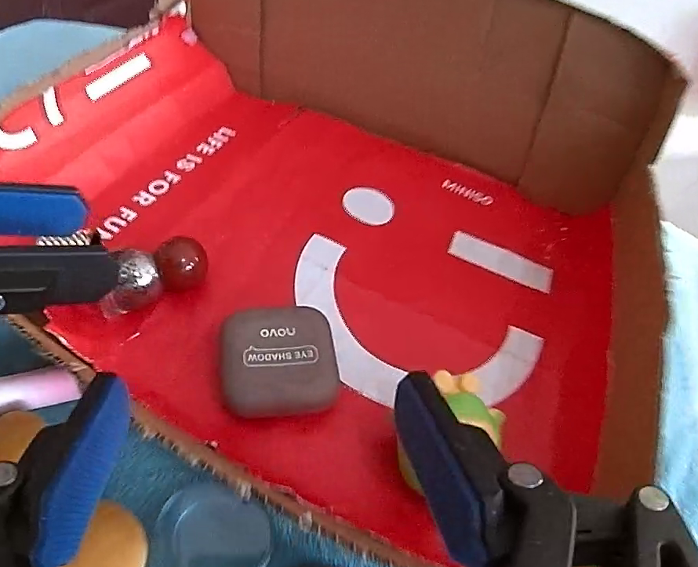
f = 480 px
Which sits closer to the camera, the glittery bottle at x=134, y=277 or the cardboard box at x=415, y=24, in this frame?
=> glittery bottle
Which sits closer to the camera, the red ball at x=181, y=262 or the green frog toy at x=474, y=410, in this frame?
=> green frog toy
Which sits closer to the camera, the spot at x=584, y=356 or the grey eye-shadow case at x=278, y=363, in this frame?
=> grey eye-shadow case at x=278, y=363
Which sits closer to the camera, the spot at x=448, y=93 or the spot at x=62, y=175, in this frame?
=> spot at x=62, y=175
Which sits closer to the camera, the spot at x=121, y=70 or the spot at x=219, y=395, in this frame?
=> spot at x=219, y=395
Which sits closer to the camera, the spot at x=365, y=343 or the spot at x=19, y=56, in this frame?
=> spot at x=365, y=343
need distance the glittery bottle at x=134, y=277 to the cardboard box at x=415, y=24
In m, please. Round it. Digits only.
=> 0.23
